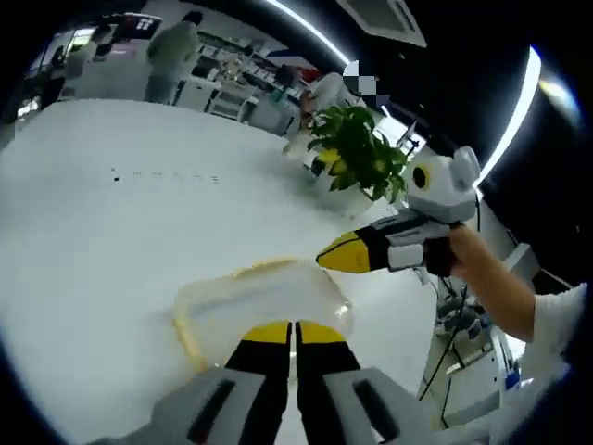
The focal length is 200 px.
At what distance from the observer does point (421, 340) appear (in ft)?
1.173

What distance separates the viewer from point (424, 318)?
452 mm

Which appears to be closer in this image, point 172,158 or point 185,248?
point 185,248

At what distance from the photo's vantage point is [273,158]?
70.1 cm

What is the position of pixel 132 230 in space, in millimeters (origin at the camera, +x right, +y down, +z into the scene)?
(-216, 0, 197)

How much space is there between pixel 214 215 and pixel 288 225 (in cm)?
16.2

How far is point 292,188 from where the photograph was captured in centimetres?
57.7

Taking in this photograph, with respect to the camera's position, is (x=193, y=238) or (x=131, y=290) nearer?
(x=131, y=290)

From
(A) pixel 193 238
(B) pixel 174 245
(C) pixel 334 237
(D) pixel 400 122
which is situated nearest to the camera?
(B) pixel 174 245

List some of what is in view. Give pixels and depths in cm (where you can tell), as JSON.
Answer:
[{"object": "potted green plant", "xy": [357, 153], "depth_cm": 48.2}, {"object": "white table", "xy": [111, 222]}, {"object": "clear plastic container", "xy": [255, 298]}]

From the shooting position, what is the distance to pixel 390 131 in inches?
183.97

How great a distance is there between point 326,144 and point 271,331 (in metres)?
0.504

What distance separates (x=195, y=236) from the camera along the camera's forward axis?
25.9cm

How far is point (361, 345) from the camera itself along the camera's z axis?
0.271m

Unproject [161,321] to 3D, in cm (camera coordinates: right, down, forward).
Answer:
(-13.7, 9.5, 15.3)

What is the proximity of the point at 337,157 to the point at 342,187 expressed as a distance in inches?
3.64

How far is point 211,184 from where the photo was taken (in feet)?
1.220

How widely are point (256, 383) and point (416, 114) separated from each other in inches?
218.00
